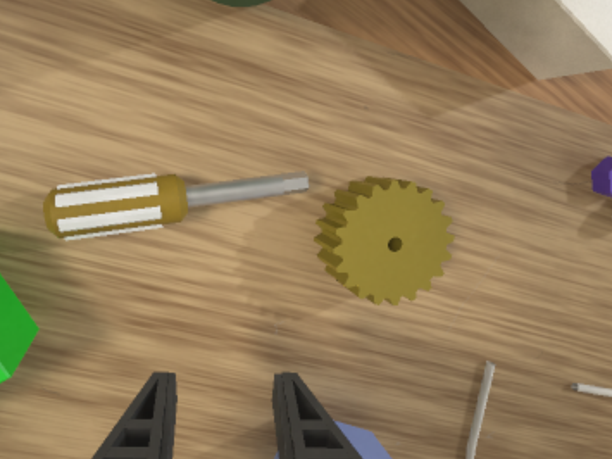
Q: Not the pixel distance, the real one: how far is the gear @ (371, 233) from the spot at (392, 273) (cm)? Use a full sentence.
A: As the crow flies, the gear @ (371, 233) to the spot at (392, 273) is 1.8cm.
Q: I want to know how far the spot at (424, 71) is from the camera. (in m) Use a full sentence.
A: The distance from the camera to the spot at (424, 71) is 0.198m.
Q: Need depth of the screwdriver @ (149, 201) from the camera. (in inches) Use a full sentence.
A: The distance from the camera to the screwdriver @ (149, 201) is 6.0in.
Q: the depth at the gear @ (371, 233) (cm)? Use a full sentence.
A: The z-distance from the camera to the gear @ (371, 233) is 18.1cm.
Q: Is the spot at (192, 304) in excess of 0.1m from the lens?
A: Yep
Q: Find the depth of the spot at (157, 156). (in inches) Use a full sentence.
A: The spot at (157, 156) appears at a camera distance of 6.6in.
